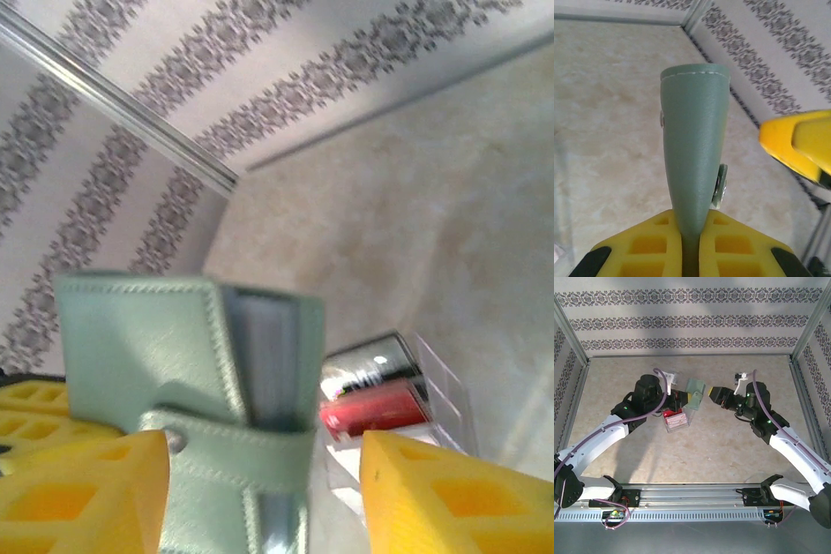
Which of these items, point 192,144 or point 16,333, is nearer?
point 16,333

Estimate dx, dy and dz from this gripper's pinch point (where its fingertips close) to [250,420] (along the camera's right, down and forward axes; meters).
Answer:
(-0.006, 0.007, 0.043)

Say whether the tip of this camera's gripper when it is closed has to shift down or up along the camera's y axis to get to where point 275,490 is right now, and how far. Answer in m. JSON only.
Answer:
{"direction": "down", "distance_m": 0.029}

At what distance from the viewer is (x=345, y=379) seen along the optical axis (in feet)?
1.229

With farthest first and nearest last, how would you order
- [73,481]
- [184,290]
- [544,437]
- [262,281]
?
[262,281], [544,437], [184,290], [73,481]

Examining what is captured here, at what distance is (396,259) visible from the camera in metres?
0.481

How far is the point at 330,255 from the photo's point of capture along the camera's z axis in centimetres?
56.3

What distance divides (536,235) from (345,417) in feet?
0.708

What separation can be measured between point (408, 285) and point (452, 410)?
0.148 metres

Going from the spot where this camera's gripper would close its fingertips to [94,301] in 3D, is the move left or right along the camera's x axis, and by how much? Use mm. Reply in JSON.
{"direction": "left", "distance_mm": 53}

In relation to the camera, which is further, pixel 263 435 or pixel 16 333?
pixel 16 333

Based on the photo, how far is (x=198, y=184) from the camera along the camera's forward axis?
0.902m

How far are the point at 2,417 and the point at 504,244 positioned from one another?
38.6cm

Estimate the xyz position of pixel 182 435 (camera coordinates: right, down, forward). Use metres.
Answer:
(-0.029, 0.049, 0.139)

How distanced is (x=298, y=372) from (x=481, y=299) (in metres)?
0.298

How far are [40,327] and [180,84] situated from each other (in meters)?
0.448

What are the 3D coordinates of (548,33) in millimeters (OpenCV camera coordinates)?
(278, -248, 471)

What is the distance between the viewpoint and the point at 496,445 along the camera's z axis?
0.326 metres

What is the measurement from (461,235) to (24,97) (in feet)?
2.250

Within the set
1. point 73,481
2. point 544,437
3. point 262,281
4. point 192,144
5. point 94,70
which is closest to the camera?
point 73,481

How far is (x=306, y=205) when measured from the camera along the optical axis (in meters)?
0.656

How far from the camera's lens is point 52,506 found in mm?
70

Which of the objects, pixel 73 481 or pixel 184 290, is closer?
pixel 73 481

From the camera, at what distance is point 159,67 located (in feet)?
2.318

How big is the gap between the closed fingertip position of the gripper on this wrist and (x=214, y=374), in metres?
0.041

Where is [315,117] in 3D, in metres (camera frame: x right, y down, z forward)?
(0.059, -0.246, 0.703)

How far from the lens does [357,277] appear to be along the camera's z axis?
0.511m
